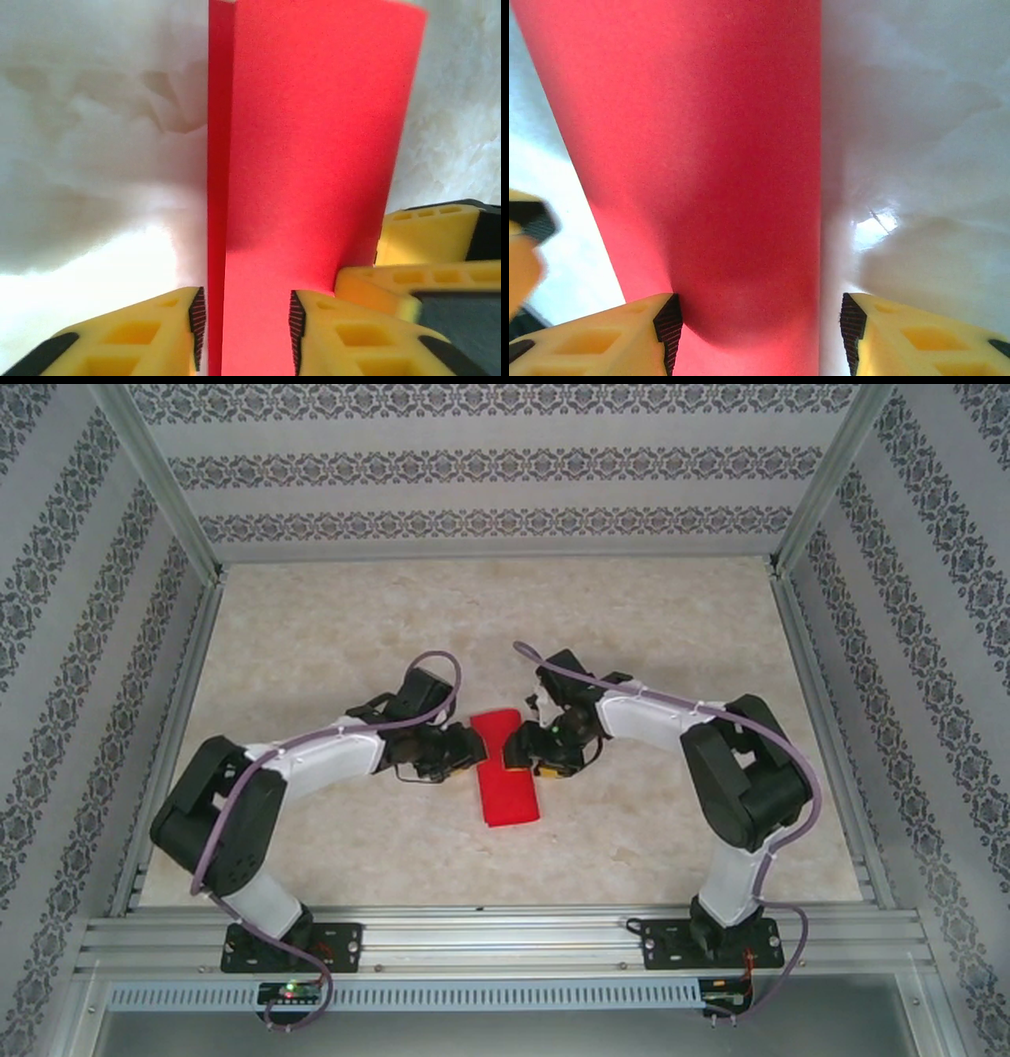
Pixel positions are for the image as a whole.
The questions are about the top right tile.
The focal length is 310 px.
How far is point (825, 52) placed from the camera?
0.256 ft

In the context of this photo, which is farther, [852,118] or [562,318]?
[562,318]

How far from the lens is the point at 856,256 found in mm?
97

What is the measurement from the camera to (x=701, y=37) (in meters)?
0.064

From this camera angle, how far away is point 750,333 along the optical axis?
9.7 cm

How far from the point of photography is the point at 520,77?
0.162 m

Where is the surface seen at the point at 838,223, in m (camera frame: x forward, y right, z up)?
(0.095, 0.024, -0.010)

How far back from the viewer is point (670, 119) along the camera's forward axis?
7.2cm

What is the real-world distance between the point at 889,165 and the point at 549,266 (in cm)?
28.5

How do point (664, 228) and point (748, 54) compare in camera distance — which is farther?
point (664, 228)

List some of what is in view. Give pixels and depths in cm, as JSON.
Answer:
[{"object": "sheet", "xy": [704, 142], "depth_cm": 7.3}]

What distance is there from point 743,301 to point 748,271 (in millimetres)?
11

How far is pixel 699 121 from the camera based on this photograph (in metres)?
0.071

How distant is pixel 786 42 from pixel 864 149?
1.35 inches

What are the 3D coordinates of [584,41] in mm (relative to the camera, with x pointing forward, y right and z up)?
(72, -41, 35)

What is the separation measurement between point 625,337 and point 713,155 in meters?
0.045

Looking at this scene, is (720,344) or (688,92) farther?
(720,344)

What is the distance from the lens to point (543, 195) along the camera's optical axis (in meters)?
0.206
